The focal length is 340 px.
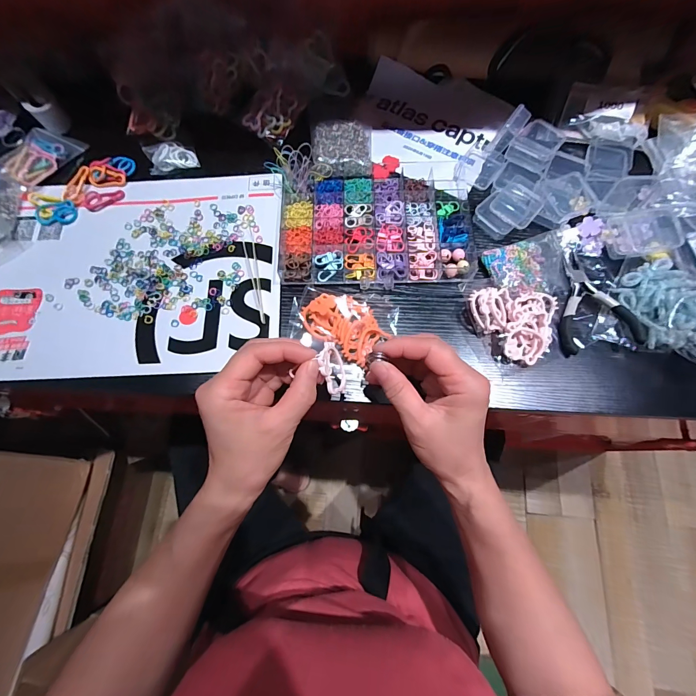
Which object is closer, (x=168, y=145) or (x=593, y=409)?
(x=593, y=409)

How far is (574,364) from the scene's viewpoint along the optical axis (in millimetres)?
340

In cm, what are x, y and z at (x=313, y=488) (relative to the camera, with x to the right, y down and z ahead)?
(-10.1, 41.3, 99.7)

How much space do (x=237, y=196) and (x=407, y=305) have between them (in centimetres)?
23.7

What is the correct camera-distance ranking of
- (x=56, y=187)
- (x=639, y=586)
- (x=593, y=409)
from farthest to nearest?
(x=639, y=586) → (x=56, y=187) → (x=593, y=409)

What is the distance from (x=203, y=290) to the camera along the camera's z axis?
14.43 inches

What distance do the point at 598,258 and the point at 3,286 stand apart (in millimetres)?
654

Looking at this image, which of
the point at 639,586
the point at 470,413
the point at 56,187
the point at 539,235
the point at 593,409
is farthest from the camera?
the point at 639,586

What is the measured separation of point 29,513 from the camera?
645mm

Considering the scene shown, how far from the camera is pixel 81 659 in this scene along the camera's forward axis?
24.3cm

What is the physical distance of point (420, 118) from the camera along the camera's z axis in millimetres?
428

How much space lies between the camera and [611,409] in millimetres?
327

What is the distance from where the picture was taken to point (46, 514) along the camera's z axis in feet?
2.210

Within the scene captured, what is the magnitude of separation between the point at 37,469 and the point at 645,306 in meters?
1.010

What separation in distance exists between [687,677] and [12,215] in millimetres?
1592

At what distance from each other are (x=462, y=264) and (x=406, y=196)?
0.355 feet

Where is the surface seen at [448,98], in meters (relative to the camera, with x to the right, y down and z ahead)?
(0.129, -0.320, 0.434)

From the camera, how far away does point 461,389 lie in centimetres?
25.7

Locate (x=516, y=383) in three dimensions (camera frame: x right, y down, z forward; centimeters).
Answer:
(16.7, 3.5, 33.6)

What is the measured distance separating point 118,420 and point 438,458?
0.752 metres

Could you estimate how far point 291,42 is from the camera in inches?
15.89

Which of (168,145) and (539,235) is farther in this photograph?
(168,145)

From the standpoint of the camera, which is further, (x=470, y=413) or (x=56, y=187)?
(x=56, y=187)
